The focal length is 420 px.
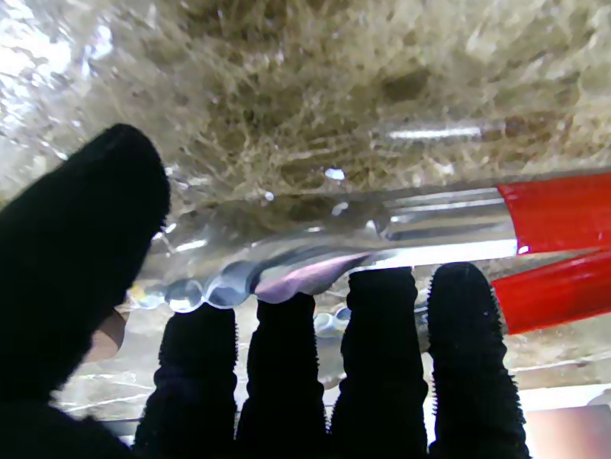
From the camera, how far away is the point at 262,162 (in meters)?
0.13

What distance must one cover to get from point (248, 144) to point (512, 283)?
0.13m

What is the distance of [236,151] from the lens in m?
0.12

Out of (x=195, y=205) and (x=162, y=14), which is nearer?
(x=162, y=14)

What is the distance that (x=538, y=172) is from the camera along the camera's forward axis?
0.452 feet

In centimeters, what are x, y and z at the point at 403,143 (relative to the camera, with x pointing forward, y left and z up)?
(12.5, -2.8, 2.5)

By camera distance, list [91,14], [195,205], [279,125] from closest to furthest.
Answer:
[91,14], [279,125], [195,205]

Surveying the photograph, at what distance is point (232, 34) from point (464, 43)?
0.177 feet

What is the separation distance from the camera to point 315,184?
136 mm

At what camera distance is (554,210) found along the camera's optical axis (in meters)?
0.13

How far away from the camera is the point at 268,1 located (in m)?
0.09

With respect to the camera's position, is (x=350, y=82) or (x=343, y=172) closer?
(x=350, y=82)

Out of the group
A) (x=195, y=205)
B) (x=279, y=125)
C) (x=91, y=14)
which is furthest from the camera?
(x=195, y=205)

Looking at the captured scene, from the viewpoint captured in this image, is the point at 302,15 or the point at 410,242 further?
the point at 410,242

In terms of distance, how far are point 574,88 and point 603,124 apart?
0.02 m

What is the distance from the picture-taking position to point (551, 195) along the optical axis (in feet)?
0.42

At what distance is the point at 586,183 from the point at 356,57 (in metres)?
0.08

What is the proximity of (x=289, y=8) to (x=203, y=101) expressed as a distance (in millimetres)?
32

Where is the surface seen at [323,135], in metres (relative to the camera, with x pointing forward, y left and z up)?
(0.121, -0.005, 0.027)

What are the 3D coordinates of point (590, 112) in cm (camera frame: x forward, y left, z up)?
(12.1, -7.6, 3.1)

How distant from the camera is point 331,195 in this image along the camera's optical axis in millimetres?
140

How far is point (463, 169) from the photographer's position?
5.31 inches

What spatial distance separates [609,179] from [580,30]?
0.05 meters
